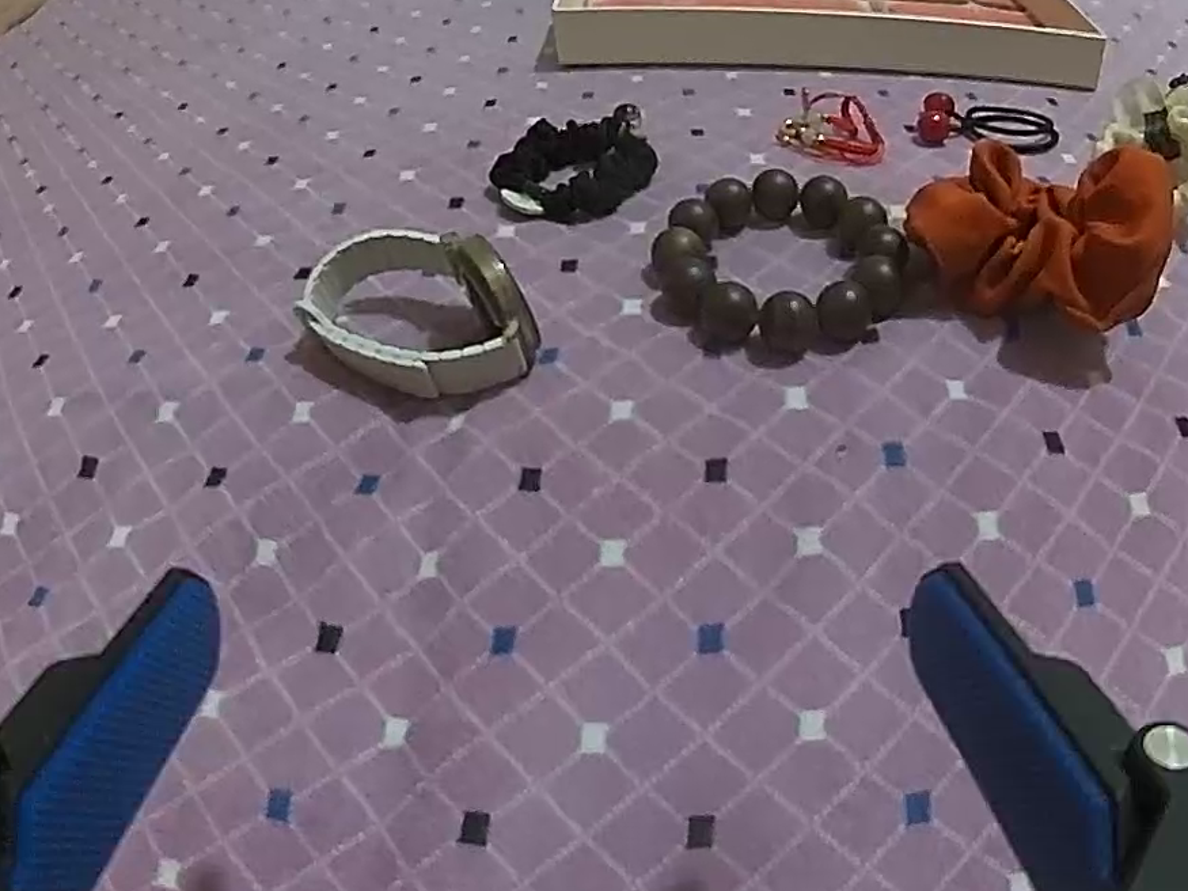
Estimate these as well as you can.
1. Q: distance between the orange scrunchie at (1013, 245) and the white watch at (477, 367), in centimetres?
18.2 centimetres.
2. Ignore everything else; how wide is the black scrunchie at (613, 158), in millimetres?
72 millimetres.
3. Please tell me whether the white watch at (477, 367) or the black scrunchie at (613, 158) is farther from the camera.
The black scrunchie.
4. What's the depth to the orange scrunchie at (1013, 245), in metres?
0.248 metres.
